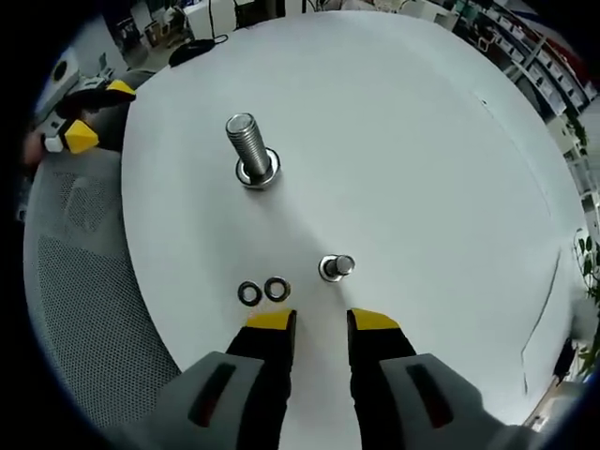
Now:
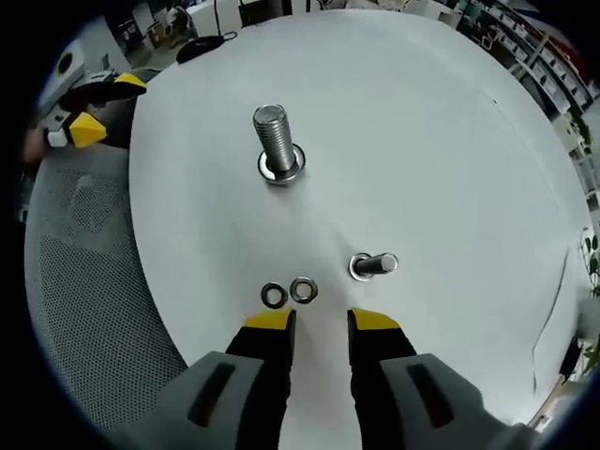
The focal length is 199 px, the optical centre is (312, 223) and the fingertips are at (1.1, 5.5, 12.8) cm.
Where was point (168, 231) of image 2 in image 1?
[156, 232]
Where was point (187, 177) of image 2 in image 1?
[174, 181]
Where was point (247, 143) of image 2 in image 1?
[228, 148]
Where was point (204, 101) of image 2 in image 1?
[192, 106]
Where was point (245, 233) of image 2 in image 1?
[224, 235]
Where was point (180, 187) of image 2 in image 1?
[167, 191]
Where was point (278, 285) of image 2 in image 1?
[253, 283]
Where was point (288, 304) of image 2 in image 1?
[262, 302]
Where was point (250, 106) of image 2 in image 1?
[234, 111]
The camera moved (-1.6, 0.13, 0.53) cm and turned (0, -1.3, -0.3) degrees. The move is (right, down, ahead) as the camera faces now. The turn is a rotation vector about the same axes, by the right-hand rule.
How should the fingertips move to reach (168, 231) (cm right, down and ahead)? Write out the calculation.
Match in image 1: (156, 232)
Lens distortion: too large to triangulate
Estimated depth ≈ 15.0 cm
Right of the camera ≈ -13.5 cm
Down from the camera ≈ 0.7 cm
Offset = (right, down, depth) − fingertips = (-13.5, 0.7, 15.0) − (1.1, 5.5, 12.8) = (-14.6, -4.8, 2.2) cm
Between the fingers? no
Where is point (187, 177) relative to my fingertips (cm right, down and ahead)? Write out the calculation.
Match in image 1: (174, 181)
Lens distortion: too large to triangulate
Estimated depth ≈ 16.3 cm
Right of the camera ≈ -12.2 cm
Down from the camera ≈ -4.5 cm
Offset = (right, down, depth) − fingertips = (-12.2, -4.5, 16.3) − (1.1, 5.5, 12.8) = (-13.3, -10.0, 3.5) cm
Between the fingers? no
